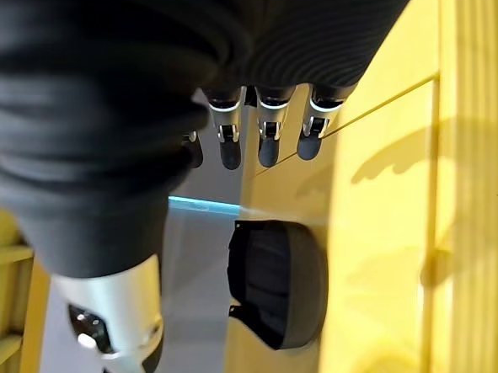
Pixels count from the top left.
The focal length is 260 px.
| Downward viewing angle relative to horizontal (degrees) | 18 degrees |
